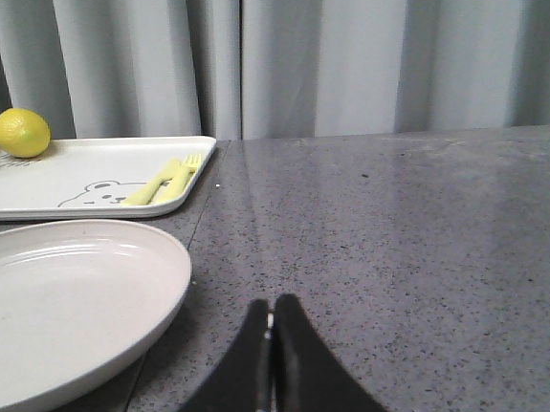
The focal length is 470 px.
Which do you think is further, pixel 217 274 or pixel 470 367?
pixel 217 274

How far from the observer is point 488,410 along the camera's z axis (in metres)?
0.215

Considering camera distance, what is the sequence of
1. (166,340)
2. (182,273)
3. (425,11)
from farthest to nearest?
(425,11) → (182,273) → (166,340)

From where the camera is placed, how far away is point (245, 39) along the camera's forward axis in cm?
65.7

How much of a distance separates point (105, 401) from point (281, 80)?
548mm

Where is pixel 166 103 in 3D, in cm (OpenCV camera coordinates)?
(-16.0, -15.1, 69.6)

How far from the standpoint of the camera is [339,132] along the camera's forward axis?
72.4cm

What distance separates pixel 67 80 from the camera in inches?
29.06

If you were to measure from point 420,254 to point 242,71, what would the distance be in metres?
0.432

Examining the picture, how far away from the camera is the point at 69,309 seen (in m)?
0.303

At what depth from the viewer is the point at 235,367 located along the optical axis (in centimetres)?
8.1

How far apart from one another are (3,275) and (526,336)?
343 mm

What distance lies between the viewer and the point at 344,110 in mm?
711

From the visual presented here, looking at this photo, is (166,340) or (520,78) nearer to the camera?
(166,340)

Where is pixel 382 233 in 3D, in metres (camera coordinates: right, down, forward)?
(0.088, 0.023, 0.389)

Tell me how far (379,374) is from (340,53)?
53.4 centimetres

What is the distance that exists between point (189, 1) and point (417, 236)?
479 mm

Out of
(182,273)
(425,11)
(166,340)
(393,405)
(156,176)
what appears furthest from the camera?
(425,11)

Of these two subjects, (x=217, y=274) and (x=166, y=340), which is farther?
(x=217, y=274)

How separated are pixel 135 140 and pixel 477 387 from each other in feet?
1.873

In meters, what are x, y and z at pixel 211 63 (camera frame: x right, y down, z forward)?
(-0.091, -0.206, 0.680)

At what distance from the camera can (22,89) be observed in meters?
0.710

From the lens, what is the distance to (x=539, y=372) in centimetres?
23.7
